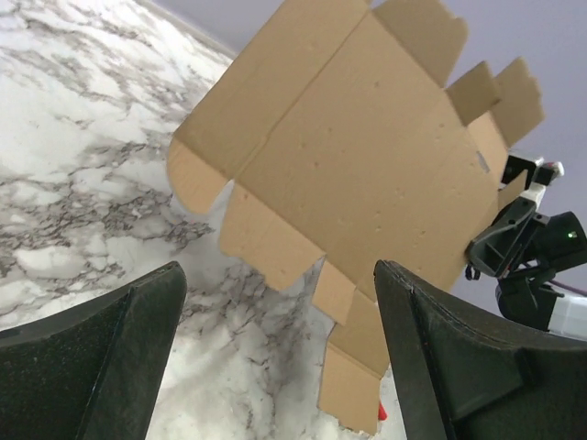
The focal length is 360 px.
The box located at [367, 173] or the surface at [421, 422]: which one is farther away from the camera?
box located at [367, 173]

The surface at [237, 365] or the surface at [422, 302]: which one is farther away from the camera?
surface at [237, 365]

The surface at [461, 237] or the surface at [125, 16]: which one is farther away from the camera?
surface at [125, 16]

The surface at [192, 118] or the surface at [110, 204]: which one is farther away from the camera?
surface at [110, 204]

